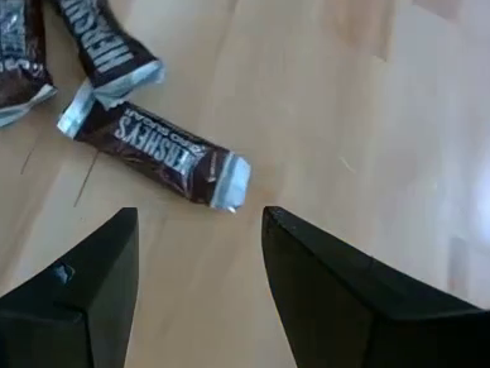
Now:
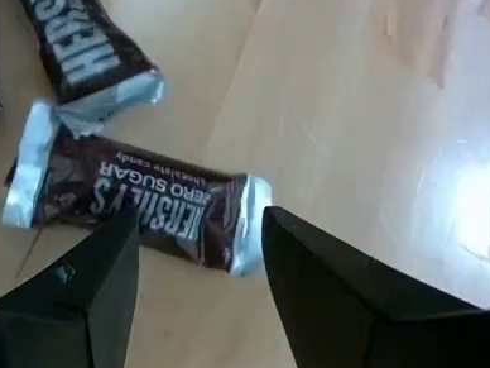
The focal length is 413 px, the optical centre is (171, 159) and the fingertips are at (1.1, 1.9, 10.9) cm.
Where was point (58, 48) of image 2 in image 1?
[91, 51]
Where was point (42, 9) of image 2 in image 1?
[79, 26]
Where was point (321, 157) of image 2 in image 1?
[289, 119]
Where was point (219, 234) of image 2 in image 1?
[205, 180]
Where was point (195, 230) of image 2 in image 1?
[186, 170]
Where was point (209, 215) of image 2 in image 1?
[198, 165]
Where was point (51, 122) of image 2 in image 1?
[89, 99]
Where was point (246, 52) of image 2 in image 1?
[226, 44]
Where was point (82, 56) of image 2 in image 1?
[107, 54]
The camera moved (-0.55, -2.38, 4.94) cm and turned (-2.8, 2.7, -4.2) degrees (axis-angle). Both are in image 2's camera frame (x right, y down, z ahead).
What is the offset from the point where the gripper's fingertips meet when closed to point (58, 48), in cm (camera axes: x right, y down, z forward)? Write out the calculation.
In image 1: (91, 51)
Lens distortion: small
Corrected for the turn = (91, 51) rotated by (2.8, -2.7, 4.2) degrees = (78, 21)
Parallax in y = 21 − 48 = -27 px
Pixels from centre = 21 − 159 = -138 px
Depth = (focal length × move down − pixels from centre × move ahead) / parallax = (413 × (-2.38) − (-138) × 4.94) / (-27) = (-982.94 − (-681.72)) / (-27) = -301.22 / (-27) = 11.2 cm
Right of the camera = (x − centre x) × depth / focal length = (58 − 171) × 11.2 / 413 = -3.1 cm
Down from the camera = (y − centre y) × depth / focal length = (48 − 159) × 11.2 / 413 = -3.0 cm
Offset = (right, down, depth) − fingertips = (-3.1, -3.0, 11.2) − (1.1, 1.9, 10.9) = (-4.2, -4.9, 0.3) cm
Would the fingertips close on that exact spot? no
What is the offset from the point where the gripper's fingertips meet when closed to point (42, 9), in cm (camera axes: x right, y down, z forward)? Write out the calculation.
In image 1: (79, 26)
Lens distortion: small
Corrected for the turn = (79, 26) rotated by (2.8, -2.7, 4.2) degrees = (68, -6)
Parallax in x = 68 − 42 = 26 px
Pixels from centre = 68 − 171 = -103 px
Depth = (focal length × move right − pixels from centre × move ahead) / parallax = (413 × (-0.55) − (-103) × 4.94) / 26 = (-227.15 − (-508.82)) / 26 = 281.67 / 26 = 10.8 cm
Right of the camera = (x − centre x) × depth / focal length = (42 − 171) × 10.8 / 413 = -3.4 cm
Down from the camera = (y − centre y) × depth / focal length = (9 − 159) × 10.8 / 413 = -3.9 cm
Offset = (right, down, depth) − fingertips = (-3.4, -3.9, 10.8) − (1.1, 1.9, 10.9) = (-4.5, -5.8, -0.1) cm
Would the fingertips close on that exact spot? no
